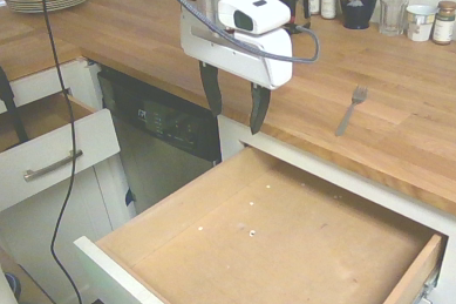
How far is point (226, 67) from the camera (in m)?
0.67
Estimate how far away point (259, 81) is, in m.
0.64
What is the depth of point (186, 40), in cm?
70.1
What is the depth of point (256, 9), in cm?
58.3
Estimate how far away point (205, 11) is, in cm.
60.3
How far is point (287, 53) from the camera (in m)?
0.61
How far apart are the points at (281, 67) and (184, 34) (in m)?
0.18
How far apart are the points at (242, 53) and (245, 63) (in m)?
0.01
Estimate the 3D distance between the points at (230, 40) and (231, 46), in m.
0.008
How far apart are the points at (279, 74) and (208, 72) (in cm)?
15.2
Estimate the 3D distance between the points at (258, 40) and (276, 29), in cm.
3.1
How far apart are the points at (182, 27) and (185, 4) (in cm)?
3.5
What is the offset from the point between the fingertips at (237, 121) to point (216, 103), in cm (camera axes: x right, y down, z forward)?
-3.5, -2.9, 0.5
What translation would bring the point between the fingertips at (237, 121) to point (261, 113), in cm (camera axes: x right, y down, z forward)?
4.2, -1.1, -4.8
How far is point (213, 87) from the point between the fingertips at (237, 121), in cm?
6.5
